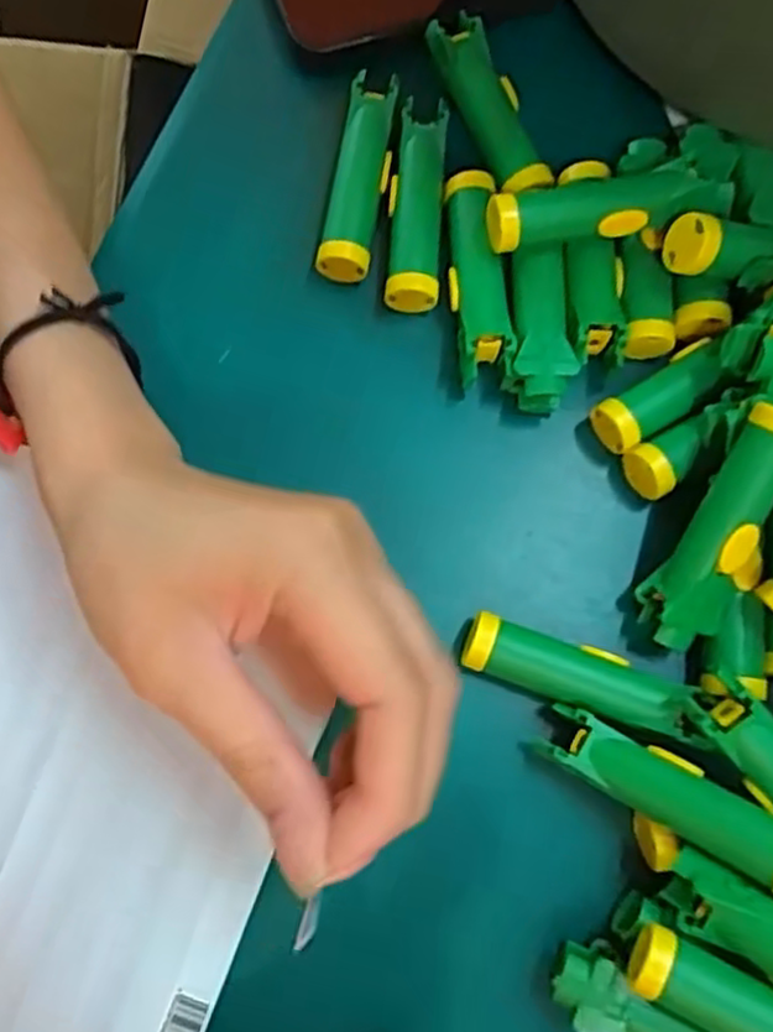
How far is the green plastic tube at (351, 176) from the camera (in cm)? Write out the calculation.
Edge pixels: (393, 76), (349, 284)
True size ≈ 8.1 cm
Apparent size = √((393 - 349)² + (284 - 76)²) = 213 px
Focal length ≈ 830 px
Distance from the camera = focal length × true size / apparent size = 830 × 8.1 / 213 = 31.6 cm
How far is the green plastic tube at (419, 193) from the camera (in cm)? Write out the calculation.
Edge pixels: (410, 97), (396, 312)
True size ≈ 8.2 cm
Apparent size = √((410 - 396)² + (312 - 97)²) = 215 px
Distance from the camera = focal length × true size / apparent size = 830 × 8.2 / 215 = 31.7 cm
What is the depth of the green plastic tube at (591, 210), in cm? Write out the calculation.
Edge pixels: (486, 226), (722, 190)
True size ≈ 8.4 cm
Apparent size = √((722 - 486)² + (226 - 190)²) = 239 px
Distance from the camera = focal length × true size / apparent size = 830 × 8.4 / 239 = 29.2 cm
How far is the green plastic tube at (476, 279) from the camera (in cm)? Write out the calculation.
Edge pixels: (463, 170), (488, 365)
True size ≈ 7.2 cm
Apparent size = √((488 - 463)² + (365 - 170)²) = 197 px
Distance from the camera = focal length × true size / apparent size = 830 × 7.2 / 197 = 30.3 cm
